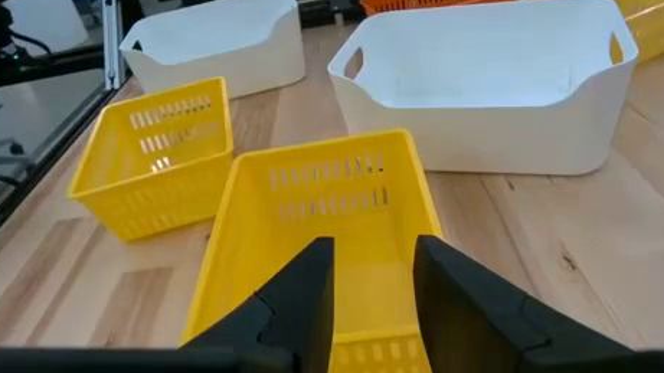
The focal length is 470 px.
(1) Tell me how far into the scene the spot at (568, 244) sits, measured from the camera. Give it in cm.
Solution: 27.0cm
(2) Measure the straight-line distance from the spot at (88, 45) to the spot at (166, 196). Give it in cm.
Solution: 42.3cm
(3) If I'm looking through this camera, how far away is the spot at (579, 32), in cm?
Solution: 36.0cm
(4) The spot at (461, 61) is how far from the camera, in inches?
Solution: 16.2in
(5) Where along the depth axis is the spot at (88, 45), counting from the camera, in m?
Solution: 0.621m
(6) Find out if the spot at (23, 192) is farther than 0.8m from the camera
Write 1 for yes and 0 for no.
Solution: 0
